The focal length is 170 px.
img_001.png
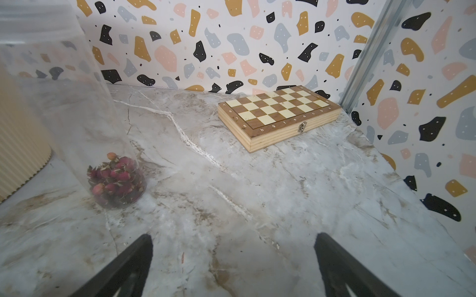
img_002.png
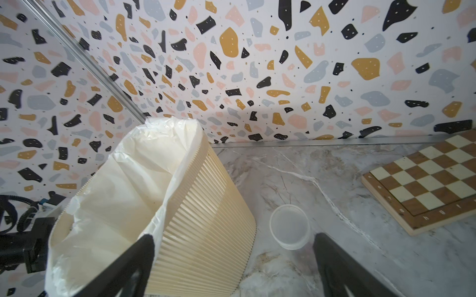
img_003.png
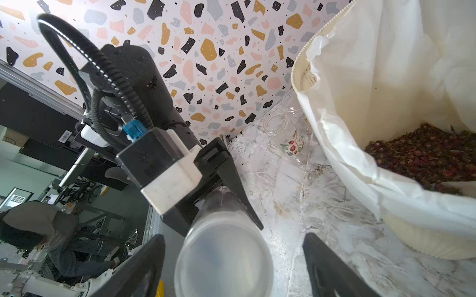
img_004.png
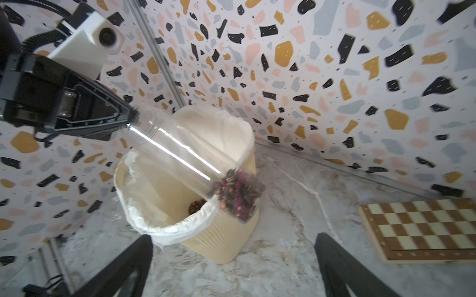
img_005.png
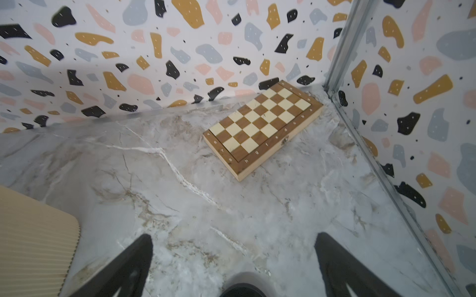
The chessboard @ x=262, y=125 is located 10.5 inches from the end effector's fingertips.
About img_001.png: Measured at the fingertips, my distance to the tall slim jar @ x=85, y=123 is 5.4 inches.
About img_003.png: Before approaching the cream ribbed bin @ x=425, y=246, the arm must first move 10.9 inches right and 5.6 inches down.
